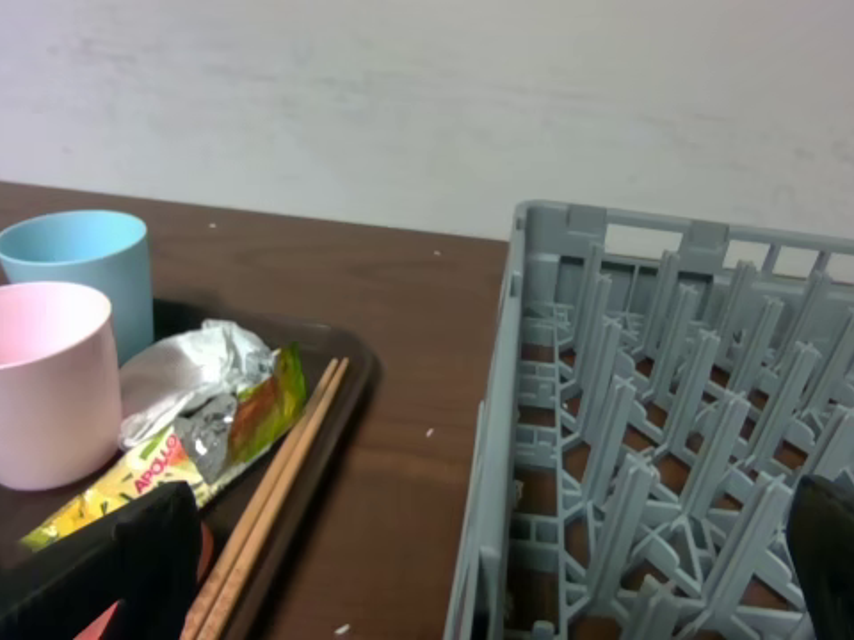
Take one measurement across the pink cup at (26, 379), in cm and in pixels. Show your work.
Actual size ≈ 10.0 cm
Edges: (26, 283), (26, 489)
Size in the image = 489 - 283 = 206 px
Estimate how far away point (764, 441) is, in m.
0.335
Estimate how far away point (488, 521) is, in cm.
17.3
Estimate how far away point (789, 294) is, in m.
0.417
